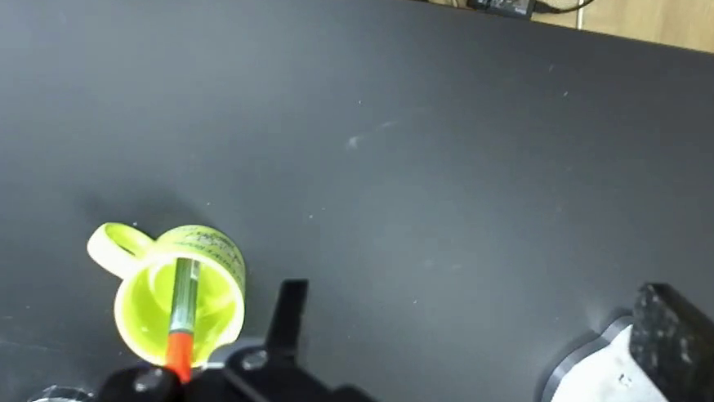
(1) Estimate depth: pixel (98, 273). (Unit: m)
Solution: About 0.496 m.
(2) What is the distance between the camera and pixel (323, 62)? (Unit: m)
Solution: About 0.492 m.
(3) please estimate depth for pixel (91, 80)
(Unit: m)
Solution: About 0.469 m.
(4) What's the camera's distance to pixel (533, 55)? (Unit: m)
Solution: About 0.515 m.
(5) I'd like the distance from the camera to pixel (591, 122). (Unit: m)
Solution: About 0.534 m.
(6) What depth does the camera see pixel (49, 342) at? (Unit: m)
Solution: About 0.500 m.
